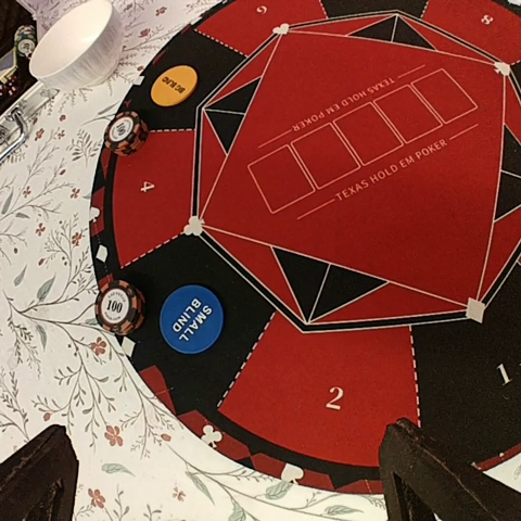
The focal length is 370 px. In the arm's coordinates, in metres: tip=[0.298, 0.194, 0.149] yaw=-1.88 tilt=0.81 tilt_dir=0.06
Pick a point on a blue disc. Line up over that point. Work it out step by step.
Blue disc: pixel (191, 320)
Where the gripper would land: (306, 401)
Error right in the picture ≈ -0.076 m
Error up in the picture ≈ 0.057 m
Picture right, in the arm's axes = (cos(yaw), sin(yaw)) = (cos(-1.88), sin(-1.88)) = (-0.304, -0.953)
Picture up, in the arm's axes = (-sin(yaw), cos(yaw)) = (0.953, -0.304)
Move = error right × picture right + error up × picture up = -0.076 × (-0.304, -0.953) + 0.057 × (0.953, -0.304) = (0.077, 0.055) m
New position = tip + move = (0.298, 0.194) + (0.077, 0.055) = (0.375, 0.249) m
Length of the move = √(0.077² + 0.055²) = 0.095 m
Lined up to begin with (within 0.02 m)? 0.095 ≥ 0.02, so no
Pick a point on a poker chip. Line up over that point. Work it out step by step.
Poker chip: pixel (118, 301)
Where the gripper would land: (306, 401)
Error right in the picture ≈ -0.129 m
Error up in the picture ≈ 0.073 m
Picture right, in the arm's axes = (cos(yaw), sin(yaw)) = (cos(-1.88), sin(-1.88)) = (-0.304, -0.953)
Picture up, in the arm's axes = (-sin(yaw), cos(yaw)) = (0.953, -0.304)
Move = error right × picture right + error up × picture up = -0.129 × (-0.304, -0.953) + 0.073 × (0.953, -0.304) = (0.109, 0.101) m
New position = tip + move = (0.298, 0.194) + (0.109, 0.101) = (0.407, 0.295) m
Length of the move = √(0.109² + 0.101²) = 0.149 m
Lined up to begin with (within 0.02 m)? 0.149 ≥ 0.02, so no
